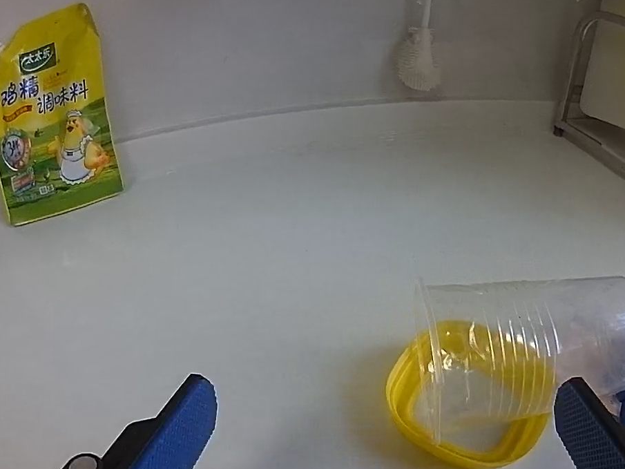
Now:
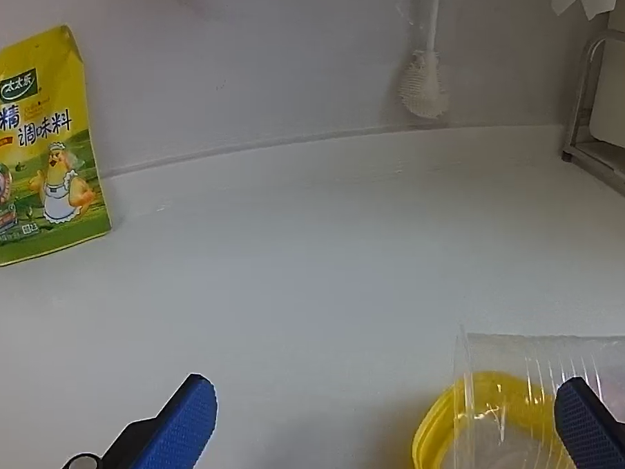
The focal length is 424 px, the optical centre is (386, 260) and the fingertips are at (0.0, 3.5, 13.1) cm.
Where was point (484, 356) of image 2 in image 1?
[443, 305]
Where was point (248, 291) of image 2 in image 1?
[248, 247]
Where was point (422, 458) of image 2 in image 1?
[396, 403]
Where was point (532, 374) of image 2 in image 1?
[490, 322]
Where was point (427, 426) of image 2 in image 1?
[400, 368]
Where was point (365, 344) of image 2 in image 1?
[348, 296]
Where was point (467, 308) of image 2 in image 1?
[445, 263]
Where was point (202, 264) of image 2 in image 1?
[208, 221]
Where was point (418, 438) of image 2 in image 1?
[390, 384]
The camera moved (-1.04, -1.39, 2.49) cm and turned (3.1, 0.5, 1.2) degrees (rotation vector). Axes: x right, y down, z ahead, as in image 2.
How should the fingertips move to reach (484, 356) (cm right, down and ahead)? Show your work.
Same point in image 1: (443, 305)
Lens distortion: too large to triangulate
Estimated depth ≈ 13.7 cm
Right of the camera ≈ 3.3 cm
Down from the camera ≈ 3.2 cm
Offset = (right, down, depth) - fingertips = (3.3, 3.2, 13.7) - (0.0, 3.5, 13.1) = (3.3, -0.3, 0.6) cm
Between the fingers? maybe
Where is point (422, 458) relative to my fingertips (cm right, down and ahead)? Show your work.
Same point in image 1: (396, 403)
Lens distortion: too large to triangulate
Estimated depth ≈ 16.1 cm
Right of the camera ≈ 1.5 cm
Down from the camera ≈ 8.2 cm
Offset = (right, down, depth) - fingertips = (1.5, 8.2, 16.1) - (0.0, 3.5, 13.1) = (1.5, 4.7, 3.0) cm
Between the fingers? no
